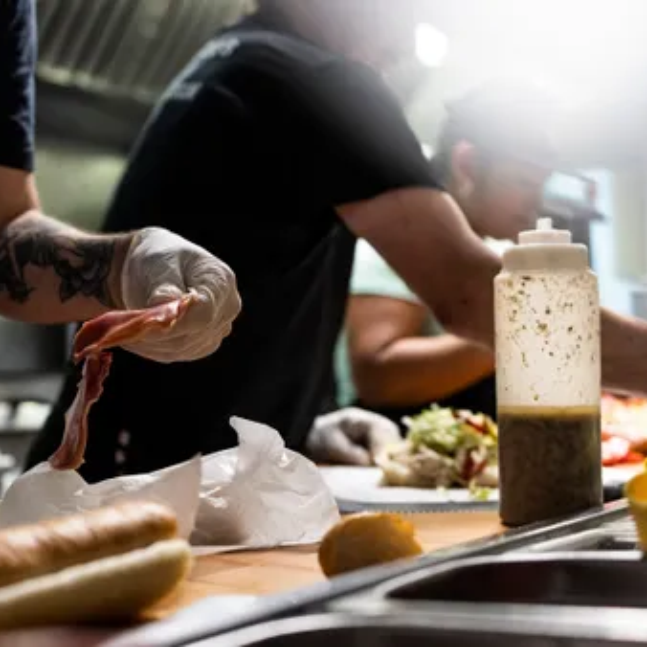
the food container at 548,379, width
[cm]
A gripper closing on the food container at 548,379 needs an opening of about 6.7 cm.

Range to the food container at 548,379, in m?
From where the picture was taken, the food container at 548,379 is about 1.191 m away.

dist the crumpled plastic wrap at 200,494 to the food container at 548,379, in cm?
From the crumpled plastic wrap at 200,494 to the food container at 548,379 it is 25.0 cm.

